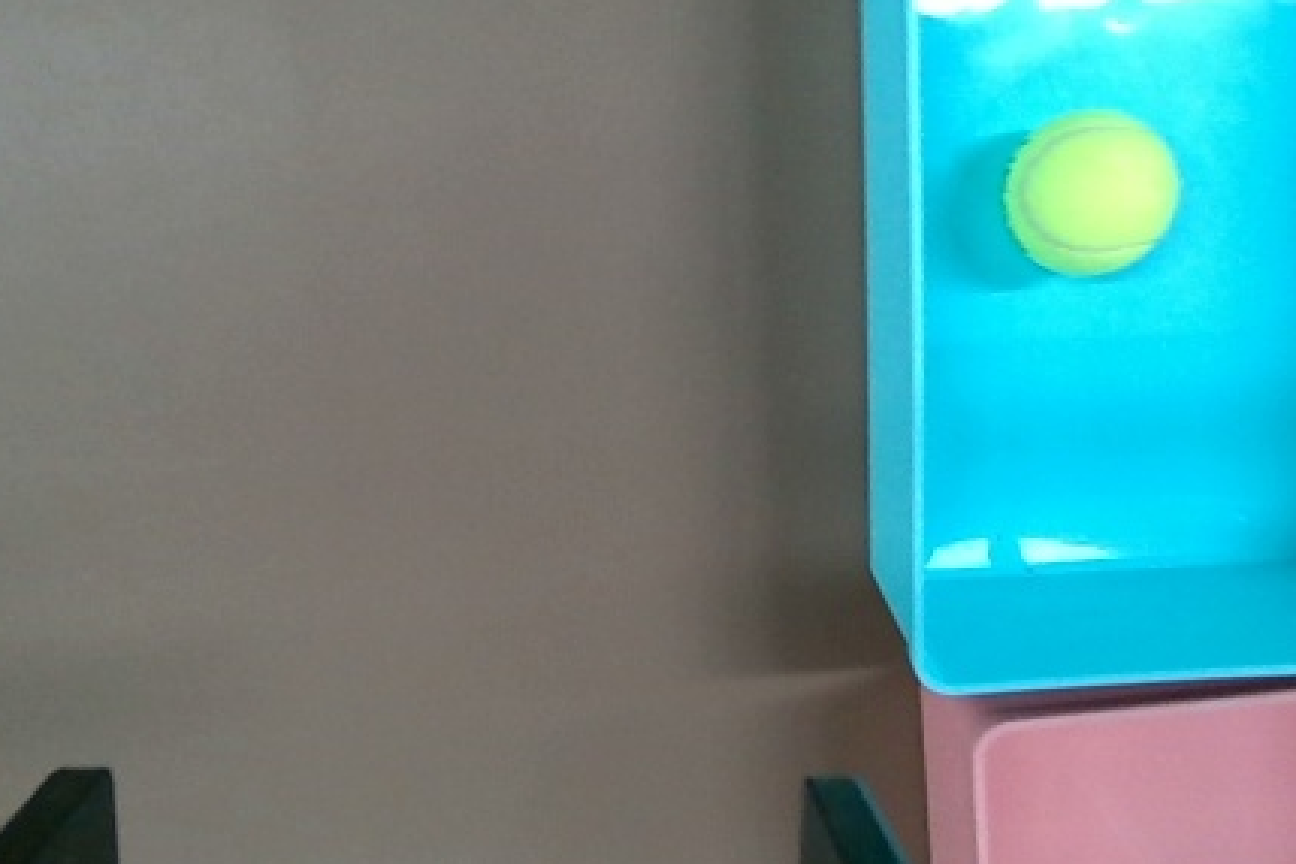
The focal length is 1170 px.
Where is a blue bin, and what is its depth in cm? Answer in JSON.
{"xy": [1218, 457], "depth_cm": 52.0}
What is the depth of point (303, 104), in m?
0.499
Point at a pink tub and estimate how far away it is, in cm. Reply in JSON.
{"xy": [1294, 841], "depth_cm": 54.7}
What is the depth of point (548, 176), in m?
0.503
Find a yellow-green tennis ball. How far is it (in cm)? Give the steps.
Pixel: (1092, 194)
Endpoints: (1066, 115), (1116, 267)
Apparent span = sqrt((1116 - 1066)**2 + (267 - 115)**2) = 160 px
Real span ~ 6.3 cm
Depth = focal length * real span / apparent span = 1170 * 6.3 / 160 = 46.1 cm
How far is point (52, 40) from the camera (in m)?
0.496
